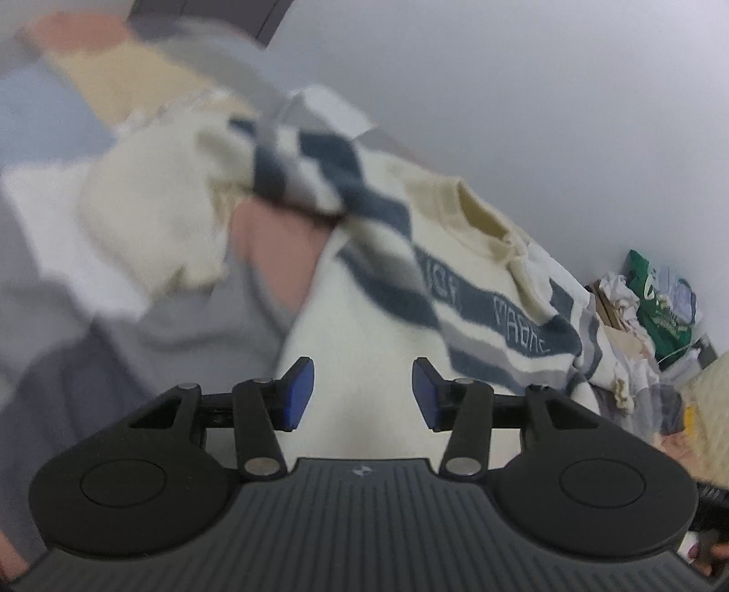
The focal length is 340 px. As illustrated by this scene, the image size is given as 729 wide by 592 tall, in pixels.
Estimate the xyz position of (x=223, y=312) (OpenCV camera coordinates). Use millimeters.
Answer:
(-101, 18, 230)

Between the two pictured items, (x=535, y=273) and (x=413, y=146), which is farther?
(x=413, y=146)

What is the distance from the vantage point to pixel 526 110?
1011 mm

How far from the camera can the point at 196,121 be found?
1.027 feet

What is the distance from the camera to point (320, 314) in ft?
0.904

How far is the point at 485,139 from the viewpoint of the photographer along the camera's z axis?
3.692 feet

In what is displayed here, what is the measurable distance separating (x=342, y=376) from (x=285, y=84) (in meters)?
0.621

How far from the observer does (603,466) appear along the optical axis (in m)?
0.049

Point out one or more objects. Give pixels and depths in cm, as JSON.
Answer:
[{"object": "sweater", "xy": [378, 319], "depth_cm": 30.8}]

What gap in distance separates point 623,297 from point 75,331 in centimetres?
154.8

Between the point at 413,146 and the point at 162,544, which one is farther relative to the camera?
the point at 413,146

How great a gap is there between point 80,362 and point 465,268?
0.471 metres

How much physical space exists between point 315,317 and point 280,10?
4.603 ft

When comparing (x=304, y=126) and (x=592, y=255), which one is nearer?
(x=304, y=126)

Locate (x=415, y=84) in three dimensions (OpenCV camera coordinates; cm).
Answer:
(18.7, -74.6, 108.4)

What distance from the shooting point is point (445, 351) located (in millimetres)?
327

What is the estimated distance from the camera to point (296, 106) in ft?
1.843

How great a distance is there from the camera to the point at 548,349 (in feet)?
1.507
